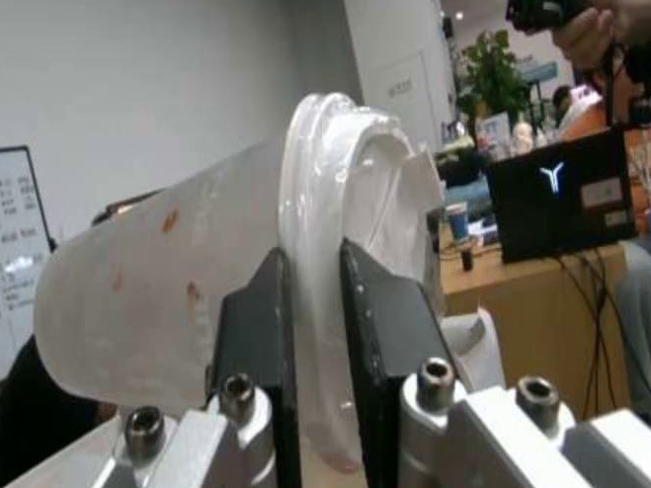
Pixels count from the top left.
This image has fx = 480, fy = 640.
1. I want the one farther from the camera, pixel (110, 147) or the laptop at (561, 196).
Pixel (110, 147)
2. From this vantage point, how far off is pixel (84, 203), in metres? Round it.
3.0 m
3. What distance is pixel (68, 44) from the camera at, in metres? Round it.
3.1 m
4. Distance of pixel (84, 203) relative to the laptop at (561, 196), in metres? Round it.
2.7 m
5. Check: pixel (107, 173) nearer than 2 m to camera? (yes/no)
No
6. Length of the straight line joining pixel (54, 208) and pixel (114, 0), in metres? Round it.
1.5 m
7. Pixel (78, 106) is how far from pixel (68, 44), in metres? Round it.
0.3 m
